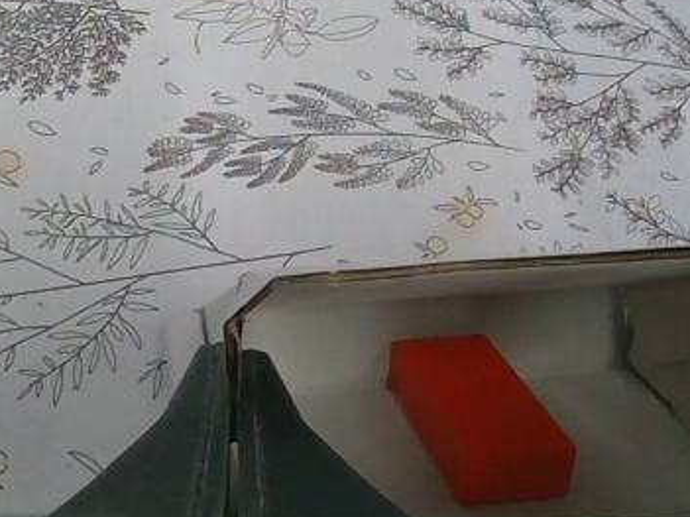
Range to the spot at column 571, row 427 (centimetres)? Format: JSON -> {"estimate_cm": 21.1}
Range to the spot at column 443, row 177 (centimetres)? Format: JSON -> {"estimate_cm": 25.5}
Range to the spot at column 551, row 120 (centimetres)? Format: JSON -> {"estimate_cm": 27.2}
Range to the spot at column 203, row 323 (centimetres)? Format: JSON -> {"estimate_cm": 22.2}
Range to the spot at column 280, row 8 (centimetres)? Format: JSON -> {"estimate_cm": 26.8}
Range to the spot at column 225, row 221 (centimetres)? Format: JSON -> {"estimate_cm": 23.5}
